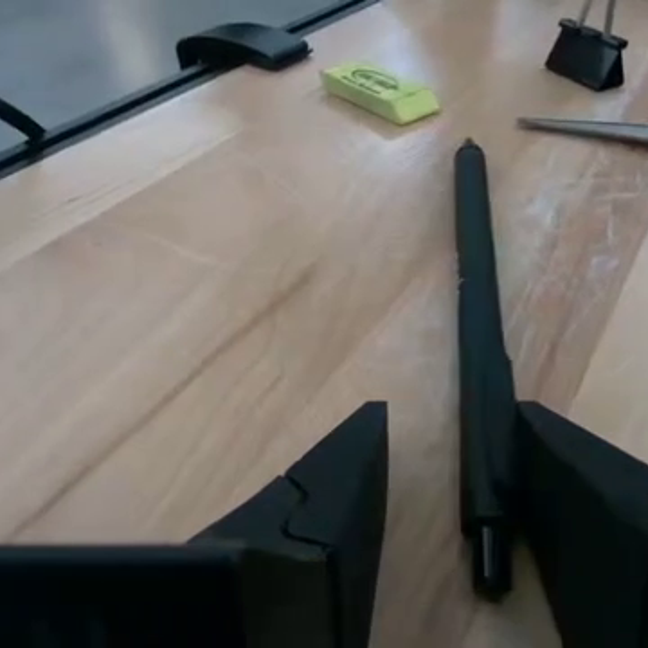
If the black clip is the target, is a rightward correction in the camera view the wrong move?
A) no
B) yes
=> A) no
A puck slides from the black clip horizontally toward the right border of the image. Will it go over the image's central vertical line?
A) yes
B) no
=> B) no
